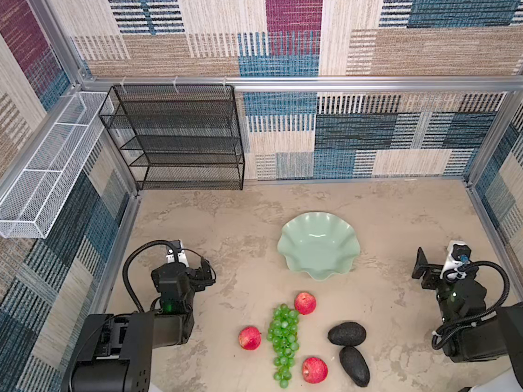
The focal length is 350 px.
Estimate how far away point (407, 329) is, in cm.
90.3
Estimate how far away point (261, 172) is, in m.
1.24
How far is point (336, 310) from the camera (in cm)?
92.7
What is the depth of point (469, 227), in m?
1.12
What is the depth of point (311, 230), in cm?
106.0
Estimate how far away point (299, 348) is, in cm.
86.6
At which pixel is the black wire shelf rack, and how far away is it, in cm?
(170, 137), 112.9 cm
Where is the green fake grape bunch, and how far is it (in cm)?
(283, 332), 85.1 cm
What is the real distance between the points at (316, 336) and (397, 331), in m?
0.21
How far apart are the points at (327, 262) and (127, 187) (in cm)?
74.5
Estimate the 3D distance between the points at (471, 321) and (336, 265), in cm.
39.1
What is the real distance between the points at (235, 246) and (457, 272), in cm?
60.9
